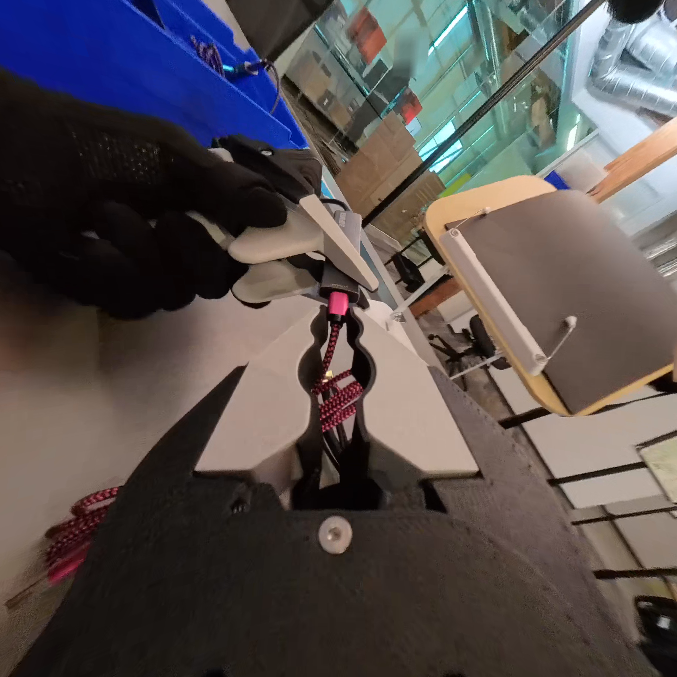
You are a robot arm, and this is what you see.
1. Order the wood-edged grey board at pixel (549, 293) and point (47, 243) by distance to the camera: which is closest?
point (47, 243)
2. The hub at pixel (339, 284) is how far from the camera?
15.4 cm
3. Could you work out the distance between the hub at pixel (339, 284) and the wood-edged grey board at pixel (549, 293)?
35.8 cm
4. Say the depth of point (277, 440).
7.0 cm
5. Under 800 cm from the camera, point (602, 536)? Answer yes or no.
yes
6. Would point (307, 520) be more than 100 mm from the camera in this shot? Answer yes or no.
no
